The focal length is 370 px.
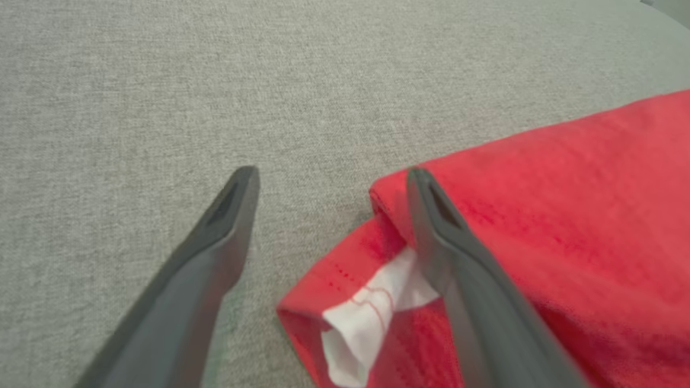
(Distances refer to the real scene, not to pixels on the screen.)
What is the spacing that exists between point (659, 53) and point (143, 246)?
442mm

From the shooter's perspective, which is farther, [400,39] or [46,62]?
[400,39]

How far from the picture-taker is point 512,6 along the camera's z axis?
0.31 meters

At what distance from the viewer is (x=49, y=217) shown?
113 mm

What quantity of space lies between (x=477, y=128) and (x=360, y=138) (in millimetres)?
66

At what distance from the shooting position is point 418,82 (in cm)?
20.0

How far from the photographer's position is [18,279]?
102 millimetres

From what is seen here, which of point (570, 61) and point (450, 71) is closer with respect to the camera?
point (450, 71)

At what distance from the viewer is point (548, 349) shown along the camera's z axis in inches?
2.50

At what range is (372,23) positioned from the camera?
22.6cm

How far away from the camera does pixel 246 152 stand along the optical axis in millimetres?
146

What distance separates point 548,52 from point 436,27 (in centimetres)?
8.9

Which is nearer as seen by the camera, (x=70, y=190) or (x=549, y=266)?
(x=549, y=266)

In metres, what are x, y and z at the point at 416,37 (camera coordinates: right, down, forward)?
(0.045, -0.099, 0.228)

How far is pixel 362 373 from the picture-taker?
94 millimetres

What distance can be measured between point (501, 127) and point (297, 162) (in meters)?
0.12

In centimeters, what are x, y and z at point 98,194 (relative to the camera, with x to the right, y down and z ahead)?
(-8.4, 0.0, 12.1)

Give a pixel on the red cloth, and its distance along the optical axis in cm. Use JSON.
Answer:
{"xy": [595, 239], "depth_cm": 10.3}
